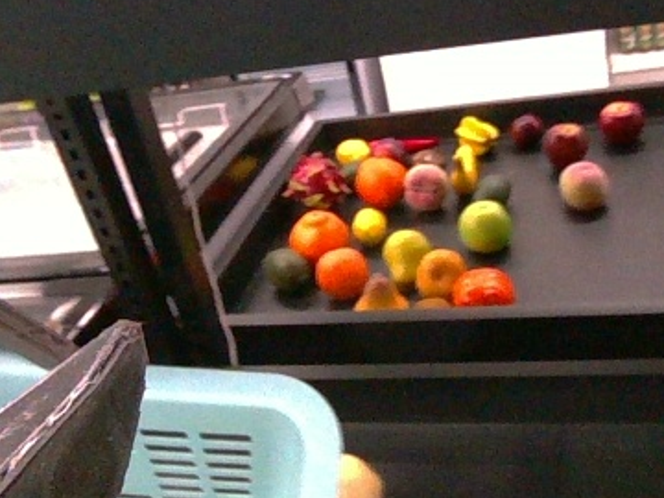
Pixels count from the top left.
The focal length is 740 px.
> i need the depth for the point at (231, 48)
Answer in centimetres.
Around 24.2 centimetres
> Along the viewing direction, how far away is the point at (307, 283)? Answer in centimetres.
Around 111.4 centimetres
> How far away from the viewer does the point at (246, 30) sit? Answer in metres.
Around 0.237 metres
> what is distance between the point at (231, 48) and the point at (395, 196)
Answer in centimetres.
Around 90.4 centimetres
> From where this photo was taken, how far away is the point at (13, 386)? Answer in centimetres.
Around 38.1 centimetres
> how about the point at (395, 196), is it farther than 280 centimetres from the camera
No
